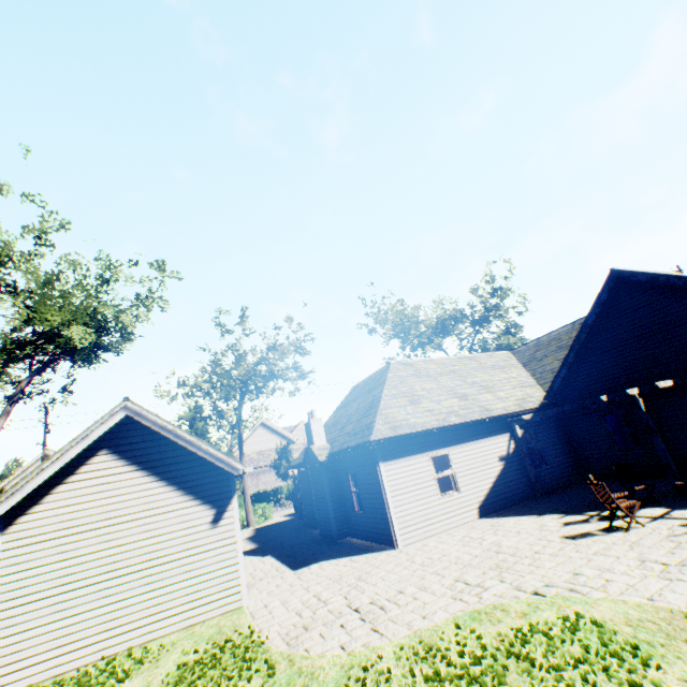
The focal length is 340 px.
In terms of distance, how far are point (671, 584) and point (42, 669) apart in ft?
39.9

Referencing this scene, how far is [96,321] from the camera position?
23250 mm

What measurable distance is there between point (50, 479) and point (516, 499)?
601 inches

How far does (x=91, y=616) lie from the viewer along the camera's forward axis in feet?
25.7

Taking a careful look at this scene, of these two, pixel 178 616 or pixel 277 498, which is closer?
pixel 178 616

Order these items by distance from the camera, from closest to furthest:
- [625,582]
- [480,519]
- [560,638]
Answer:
1. [560,638]
2. [625,582]
3. [480,519]

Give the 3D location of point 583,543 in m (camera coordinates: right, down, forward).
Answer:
(5.63, 4.69, 8.05)

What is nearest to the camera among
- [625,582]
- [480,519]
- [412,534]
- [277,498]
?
[625,582]

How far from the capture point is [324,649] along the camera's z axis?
593cm

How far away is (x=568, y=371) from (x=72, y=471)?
18.7 metres

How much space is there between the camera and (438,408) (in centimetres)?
1470

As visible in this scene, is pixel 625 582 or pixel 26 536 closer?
pixel 625 582

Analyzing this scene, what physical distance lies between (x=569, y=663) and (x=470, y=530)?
7.46m

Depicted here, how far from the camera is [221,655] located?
255 inches

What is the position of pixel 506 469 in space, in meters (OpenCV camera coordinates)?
(6.62, 5.13, 13.98)

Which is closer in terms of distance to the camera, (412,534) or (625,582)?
(625,582)

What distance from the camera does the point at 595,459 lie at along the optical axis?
1498 cm

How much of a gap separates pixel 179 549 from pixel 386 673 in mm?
6338

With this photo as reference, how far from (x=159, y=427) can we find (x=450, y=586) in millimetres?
8092

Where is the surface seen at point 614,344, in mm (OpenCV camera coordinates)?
(11121, 22, 14094)

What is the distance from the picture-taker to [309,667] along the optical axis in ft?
18.1

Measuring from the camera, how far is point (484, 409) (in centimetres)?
1497

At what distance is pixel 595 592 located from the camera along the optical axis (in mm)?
5828
